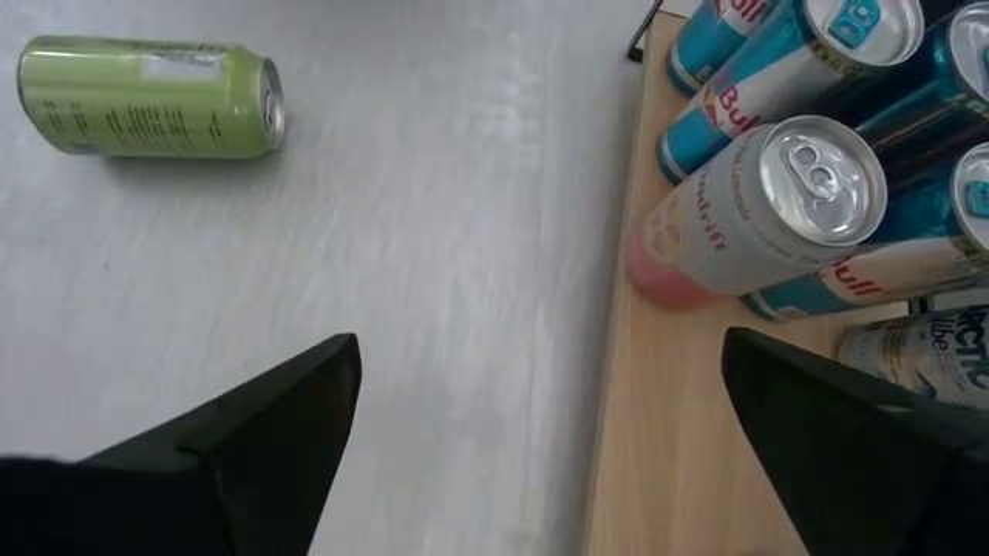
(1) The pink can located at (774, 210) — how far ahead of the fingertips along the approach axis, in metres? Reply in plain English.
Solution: Around 0.089 metres forward.
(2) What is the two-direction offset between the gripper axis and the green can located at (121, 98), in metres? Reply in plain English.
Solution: 0.210 metres left and 0.053 metres up to line up with the green can located at (121, 98).
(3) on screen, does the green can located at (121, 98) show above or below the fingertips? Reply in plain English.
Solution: In the shot, the green can located at (121, 98) is above the fingertips.
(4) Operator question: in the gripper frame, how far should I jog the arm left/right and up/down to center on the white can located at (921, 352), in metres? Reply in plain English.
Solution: In the gripper's frame, pointing the fingers straight at the white can located at (921, 352) calls for a shift of 0.209 metres right and 0.069 metres down.
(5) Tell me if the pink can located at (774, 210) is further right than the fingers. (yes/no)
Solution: Yes
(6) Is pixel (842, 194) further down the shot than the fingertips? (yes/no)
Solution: No.
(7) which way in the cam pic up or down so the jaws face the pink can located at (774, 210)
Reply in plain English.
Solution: Camera frame says up.
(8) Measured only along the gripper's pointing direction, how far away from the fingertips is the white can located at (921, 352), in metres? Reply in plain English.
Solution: About 0.127 metres.
